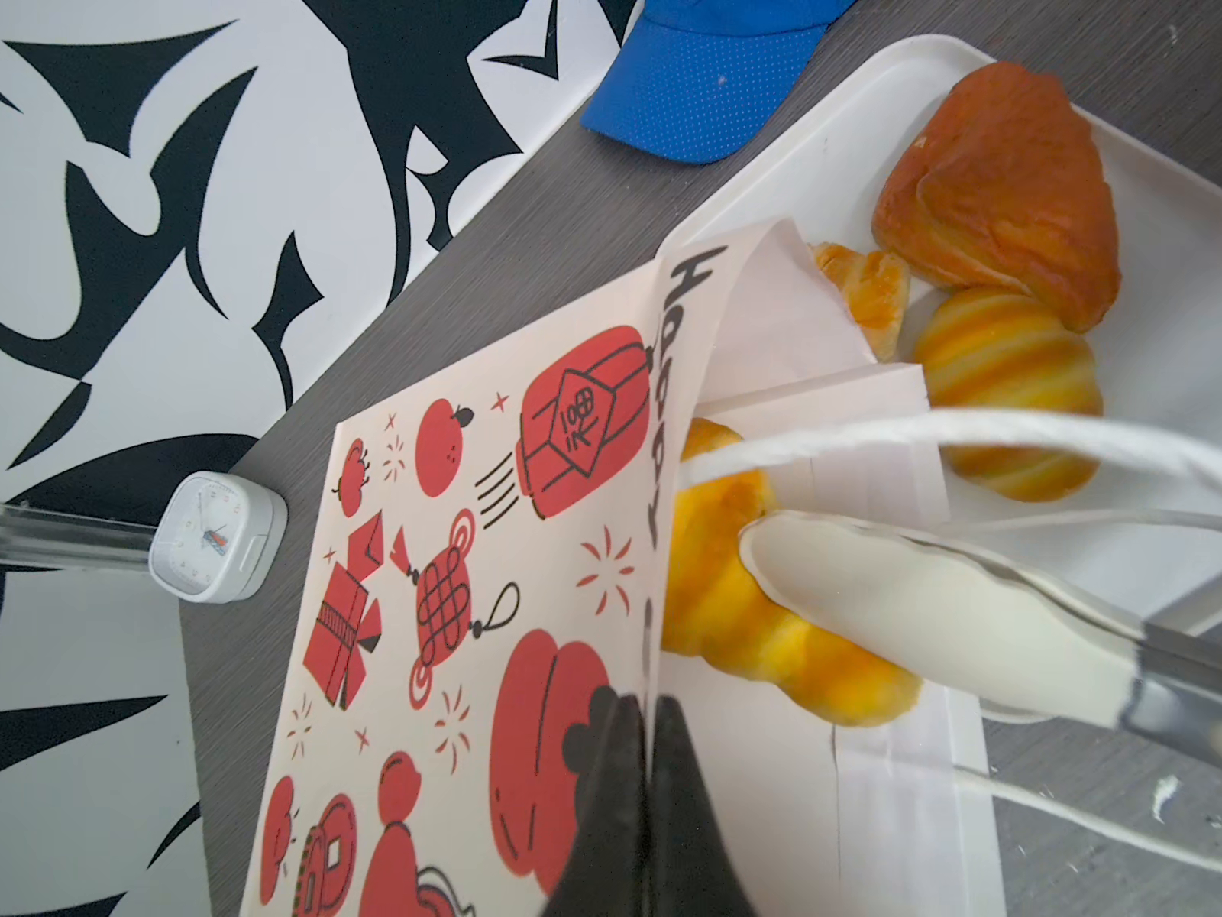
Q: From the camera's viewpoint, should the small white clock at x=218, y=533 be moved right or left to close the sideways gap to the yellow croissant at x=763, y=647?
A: right
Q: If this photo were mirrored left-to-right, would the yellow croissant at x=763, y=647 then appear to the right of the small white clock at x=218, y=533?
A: no
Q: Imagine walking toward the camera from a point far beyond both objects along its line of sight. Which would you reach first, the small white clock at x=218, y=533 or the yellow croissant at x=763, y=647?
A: the small white clock
